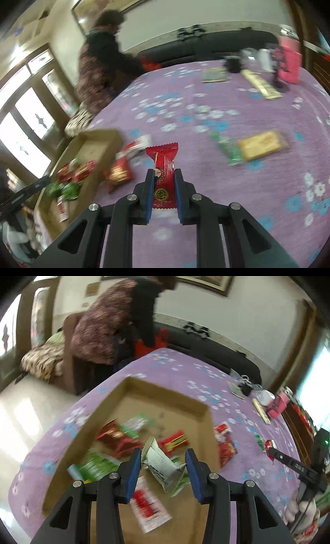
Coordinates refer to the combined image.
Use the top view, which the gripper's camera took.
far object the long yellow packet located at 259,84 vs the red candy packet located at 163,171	The long yellow packet
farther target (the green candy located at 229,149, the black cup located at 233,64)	The black cup
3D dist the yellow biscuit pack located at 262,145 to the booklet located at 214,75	30.2 cm
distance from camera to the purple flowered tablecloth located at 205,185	15.6 cm
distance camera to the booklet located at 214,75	35.3 cm
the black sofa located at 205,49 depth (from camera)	99.9 cm
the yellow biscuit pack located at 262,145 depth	14.7 cm
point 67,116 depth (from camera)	240.5 cm
